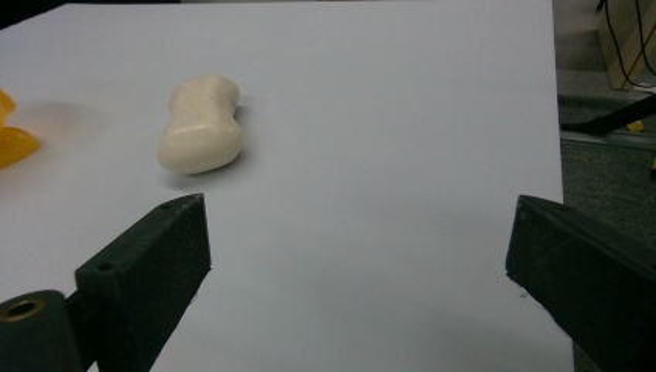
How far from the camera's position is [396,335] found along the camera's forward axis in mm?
126

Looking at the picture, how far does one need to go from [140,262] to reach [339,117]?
0.192 metres

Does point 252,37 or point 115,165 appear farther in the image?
point 252,37

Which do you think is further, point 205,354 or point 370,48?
point 370,48

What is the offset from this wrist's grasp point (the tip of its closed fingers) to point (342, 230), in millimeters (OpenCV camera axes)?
(-1, 15, 53)

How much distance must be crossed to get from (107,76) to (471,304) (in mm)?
403

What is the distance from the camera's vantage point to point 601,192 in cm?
97.1

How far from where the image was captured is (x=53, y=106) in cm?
31.7

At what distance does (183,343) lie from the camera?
0.134 meters

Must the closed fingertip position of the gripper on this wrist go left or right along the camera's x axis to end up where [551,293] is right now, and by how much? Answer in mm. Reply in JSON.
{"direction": "right", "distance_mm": 43}

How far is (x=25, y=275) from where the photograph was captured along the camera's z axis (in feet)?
0.558

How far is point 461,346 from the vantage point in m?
0.120

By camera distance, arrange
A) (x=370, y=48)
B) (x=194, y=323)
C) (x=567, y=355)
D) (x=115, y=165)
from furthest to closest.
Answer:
(x=370, y=48), (x=115, y=165), (x=194, y=323), (x=567, y=355)

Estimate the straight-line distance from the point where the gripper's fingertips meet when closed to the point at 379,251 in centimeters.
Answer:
5.0

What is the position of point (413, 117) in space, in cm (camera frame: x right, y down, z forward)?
(5.8, -4.6, 22.7)

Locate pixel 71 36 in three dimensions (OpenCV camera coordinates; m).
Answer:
(-0.381, -0.222, 0.498)

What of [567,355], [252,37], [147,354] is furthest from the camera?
[252,37]

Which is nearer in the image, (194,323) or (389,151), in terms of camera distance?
(194,323)

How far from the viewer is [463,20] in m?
0.343

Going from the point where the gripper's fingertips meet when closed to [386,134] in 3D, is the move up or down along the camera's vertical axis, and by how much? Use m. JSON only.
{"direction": "up", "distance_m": 0.040}

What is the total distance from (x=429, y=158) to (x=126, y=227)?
174 mm

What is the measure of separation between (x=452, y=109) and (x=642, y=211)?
1.035 meters

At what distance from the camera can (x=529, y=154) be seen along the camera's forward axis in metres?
0.187

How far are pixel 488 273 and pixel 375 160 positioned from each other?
0.088 m

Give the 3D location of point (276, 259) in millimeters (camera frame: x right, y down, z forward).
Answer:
(-24, 35, 158)

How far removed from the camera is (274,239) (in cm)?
16.6

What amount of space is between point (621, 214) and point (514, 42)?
0.913 meters
